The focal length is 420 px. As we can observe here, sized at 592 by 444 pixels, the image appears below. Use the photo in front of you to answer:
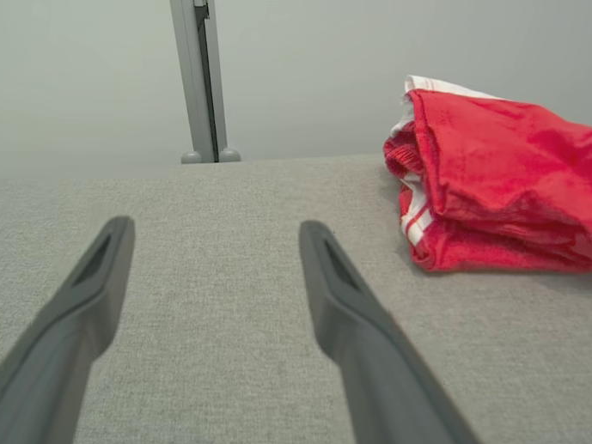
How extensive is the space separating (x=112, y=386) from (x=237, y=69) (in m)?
0.57

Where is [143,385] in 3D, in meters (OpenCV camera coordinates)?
(-0.087, 0.094, 0.234)

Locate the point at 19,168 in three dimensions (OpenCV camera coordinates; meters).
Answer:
(-0.534, -0.104, 0.737)

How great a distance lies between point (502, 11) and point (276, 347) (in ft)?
2.08

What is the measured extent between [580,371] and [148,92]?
26.11 inches

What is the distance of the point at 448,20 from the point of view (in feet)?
2.17

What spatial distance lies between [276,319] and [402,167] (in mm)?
192

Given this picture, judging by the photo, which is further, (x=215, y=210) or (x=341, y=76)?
(x=341, y=76)

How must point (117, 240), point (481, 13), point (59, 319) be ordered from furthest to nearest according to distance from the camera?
point (481, 13) → point (117, 240) → point (59, 319)

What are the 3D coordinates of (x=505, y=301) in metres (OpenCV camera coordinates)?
(0.134, 0.051, 0.300)

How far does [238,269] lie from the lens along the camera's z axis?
1.030ft

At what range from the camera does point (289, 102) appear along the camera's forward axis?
2.360 ft

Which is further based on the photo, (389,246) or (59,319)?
(389,246)

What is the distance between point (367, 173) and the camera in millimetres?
450

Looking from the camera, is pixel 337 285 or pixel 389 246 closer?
pixel 337 285

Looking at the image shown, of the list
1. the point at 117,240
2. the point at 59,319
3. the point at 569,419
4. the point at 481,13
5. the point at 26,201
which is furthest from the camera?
the point at 481,13

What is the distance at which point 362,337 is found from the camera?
0.08 meters

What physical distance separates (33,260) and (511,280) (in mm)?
360

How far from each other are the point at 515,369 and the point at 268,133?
0.57 m

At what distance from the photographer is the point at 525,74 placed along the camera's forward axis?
714 mm

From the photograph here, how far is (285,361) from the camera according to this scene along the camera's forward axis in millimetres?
252

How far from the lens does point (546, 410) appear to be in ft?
0.80

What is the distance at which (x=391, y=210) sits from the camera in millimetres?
385
